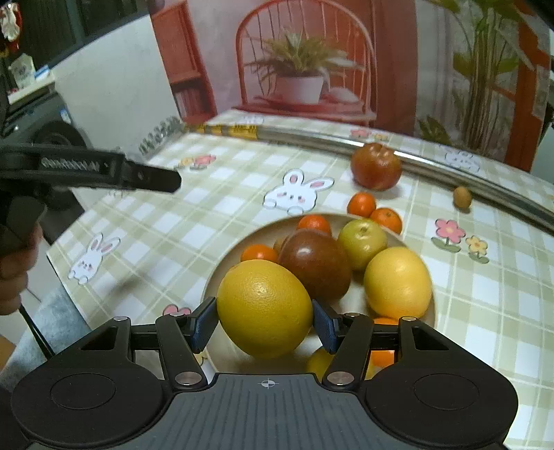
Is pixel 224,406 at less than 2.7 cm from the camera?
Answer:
no
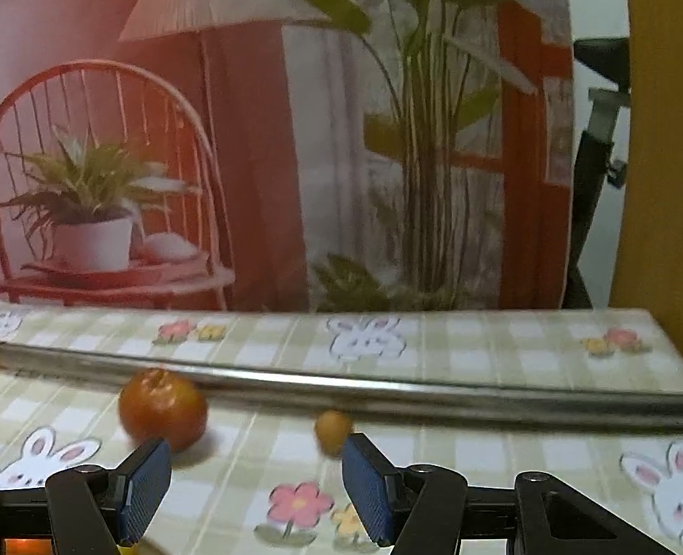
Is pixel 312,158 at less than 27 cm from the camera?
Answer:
no
